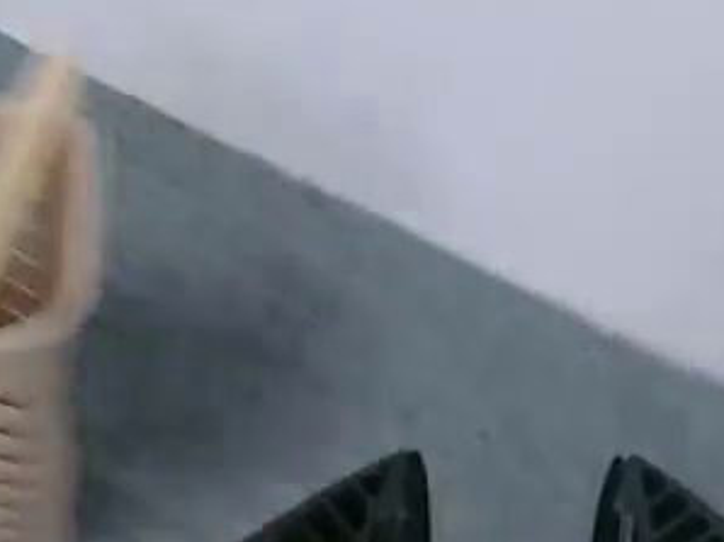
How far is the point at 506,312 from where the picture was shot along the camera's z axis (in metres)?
0.473

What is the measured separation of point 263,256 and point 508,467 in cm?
13.5

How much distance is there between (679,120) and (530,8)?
74 mm

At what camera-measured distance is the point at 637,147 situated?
44.8 centimetres

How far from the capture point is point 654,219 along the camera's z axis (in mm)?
468

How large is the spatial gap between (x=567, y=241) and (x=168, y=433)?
0.199m

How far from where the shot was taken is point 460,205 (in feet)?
1.696

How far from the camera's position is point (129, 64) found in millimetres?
549

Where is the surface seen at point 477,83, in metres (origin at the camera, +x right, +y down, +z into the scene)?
(0.048, -0.079, 0.462)

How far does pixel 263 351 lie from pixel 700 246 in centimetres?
19.2

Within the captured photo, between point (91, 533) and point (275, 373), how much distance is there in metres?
0.091

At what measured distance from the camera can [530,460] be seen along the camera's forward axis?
43.3cm

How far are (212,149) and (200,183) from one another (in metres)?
0.020

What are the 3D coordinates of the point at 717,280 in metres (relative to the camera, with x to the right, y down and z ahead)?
(0.158, 0.004, 0.477)

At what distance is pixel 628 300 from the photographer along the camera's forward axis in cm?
49.2

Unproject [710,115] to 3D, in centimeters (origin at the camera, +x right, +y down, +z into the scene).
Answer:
(13.6, -6.1, 42.1)

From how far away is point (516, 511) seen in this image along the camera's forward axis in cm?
41.9

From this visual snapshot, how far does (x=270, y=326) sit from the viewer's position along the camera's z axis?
45.0 centimetres
